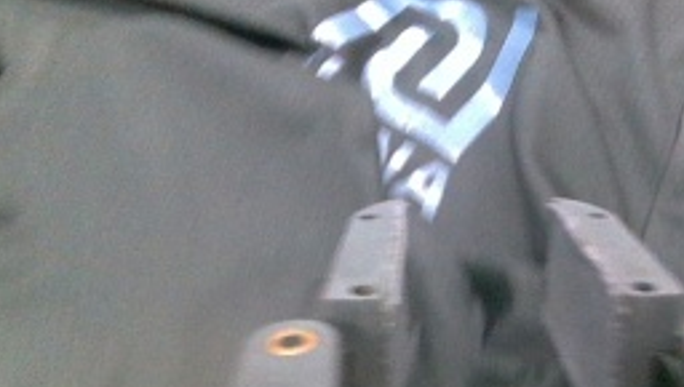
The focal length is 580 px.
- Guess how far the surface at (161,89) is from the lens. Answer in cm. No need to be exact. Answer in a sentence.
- From the lens, the surface at (161,89) is about 20 cm away.
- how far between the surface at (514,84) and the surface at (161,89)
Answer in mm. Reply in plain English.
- Straight-line distance, the surface at (514,84) to the surface at (161,89): 115 mm.
